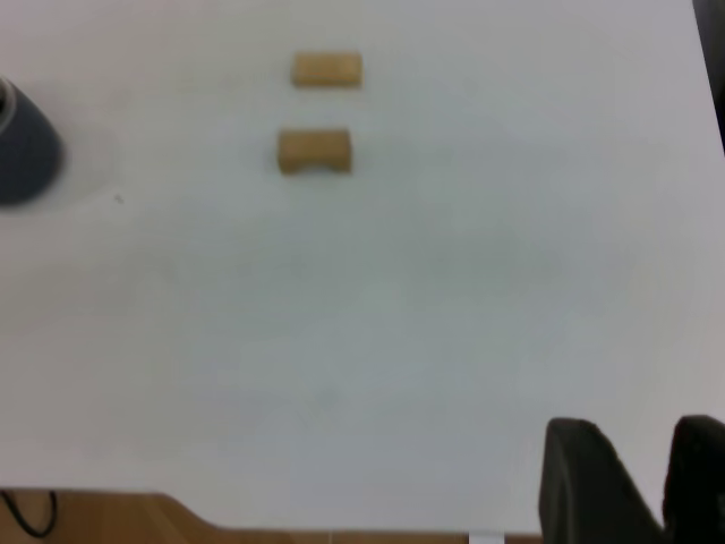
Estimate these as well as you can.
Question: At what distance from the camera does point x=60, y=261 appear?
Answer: Approximately 57.5 centimeters.

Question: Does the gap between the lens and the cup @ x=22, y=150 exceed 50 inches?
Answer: nope

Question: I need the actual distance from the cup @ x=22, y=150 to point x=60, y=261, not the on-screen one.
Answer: 9.6 centimeters or so.

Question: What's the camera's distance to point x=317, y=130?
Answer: Around 59.3 centimeters.

